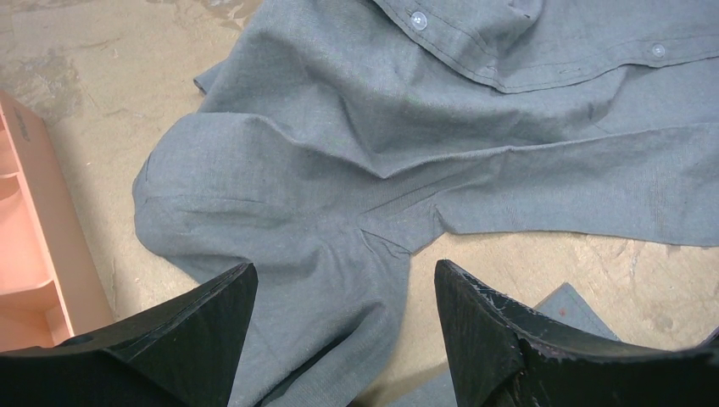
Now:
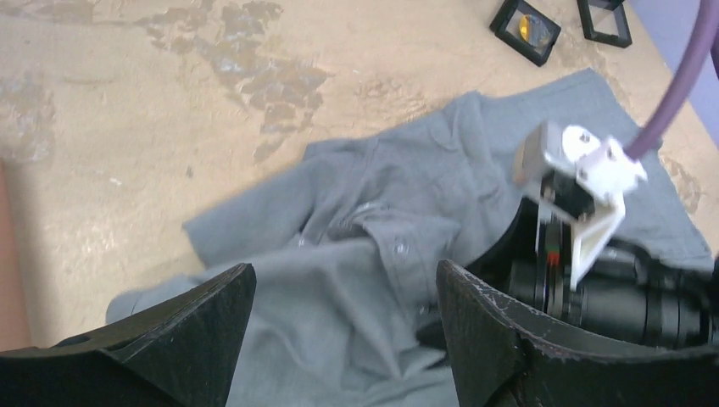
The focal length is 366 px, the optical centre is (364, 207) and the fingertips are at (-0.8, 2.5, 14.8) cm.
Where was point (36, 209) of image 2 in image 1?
[77, 151]
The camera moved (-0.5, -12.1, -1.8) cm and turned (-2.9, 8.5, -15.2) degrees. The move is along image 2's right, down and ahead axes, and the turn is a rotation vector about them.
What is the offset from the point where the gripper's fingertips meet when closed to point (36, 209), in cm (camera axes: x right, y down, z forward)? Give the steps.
Same point in image 1: (77, 151)
Lens distortion: small
With the camera's turn undone = (77, 151) rotated by (2.9, -8.5, 15.2) degrees = (5, 30)
Disparity in y = 30 - 209 = -179 px
Pixels from centre = 30 - 207 = -177 px
Depth = (focal length * move down - pixels from centre * move ahead) / disparity = (366 * (-12.1) - (-177) * (-1.8)) / (-179) = (-4428.6 - 318.6) / (-179) = -4747.2 / (-179) = 26.5 cm
Right of the camera ≈ -24.1 cm
Down from the camera ≈ 0.2 cm
Offset = (right, down, depth) - fingertips = (-24.1, 0.2, 26.5) - (-0.8, 2.5, 14.8) = (-23.3, -2.3, 11.7) cm
Between the fingers? no
